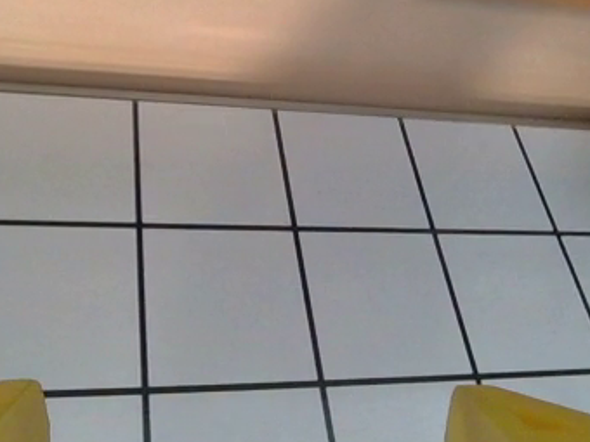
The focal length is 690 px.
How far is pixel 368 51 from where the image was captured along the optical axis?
48.2cm

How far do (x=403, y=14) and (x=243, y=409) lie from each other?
274 mm

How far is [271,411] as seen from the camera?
38.0 cm

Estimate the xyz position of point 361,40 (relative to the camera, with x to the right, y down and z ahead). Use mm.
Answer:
(46, -125, 473)

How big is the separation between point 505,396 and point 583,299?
1.426 ft

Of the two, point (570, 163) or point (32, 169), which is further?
point (570, 163)

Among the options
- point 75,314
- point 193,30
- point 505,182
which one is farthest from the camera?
point 505,182

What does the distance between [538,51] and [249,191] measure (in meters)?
0.245

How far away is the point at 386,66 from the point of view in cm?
49.9

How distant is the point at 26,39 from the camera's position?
16.44 inches

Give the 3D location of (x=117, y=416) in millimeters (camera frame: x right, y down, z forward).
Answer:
(-92, 100, 353)

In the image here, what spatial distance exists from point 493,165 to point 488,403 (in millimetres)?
461

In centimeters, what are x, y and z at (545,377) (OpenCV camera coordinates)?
(15.4, 9.5, 44.5)

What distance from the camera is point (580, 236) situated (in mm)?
516

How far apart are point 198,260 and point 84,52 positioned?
0.158 metres

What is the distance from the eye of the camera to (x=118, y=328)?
0.376m

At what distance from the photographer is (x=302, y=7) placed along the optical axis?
0.439 m

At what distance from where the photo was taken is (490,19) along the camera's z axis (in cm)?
47.9

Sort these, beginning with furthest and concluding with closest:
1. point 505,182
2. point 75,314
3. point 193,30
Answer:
point 505,182, point 193,30, point 75,314

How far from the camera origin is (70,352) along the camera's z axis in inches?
14.24

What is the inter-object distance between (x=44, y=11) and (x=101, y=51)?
0.046m

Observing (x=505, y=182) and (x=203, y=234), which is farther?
(x=505, y=182)
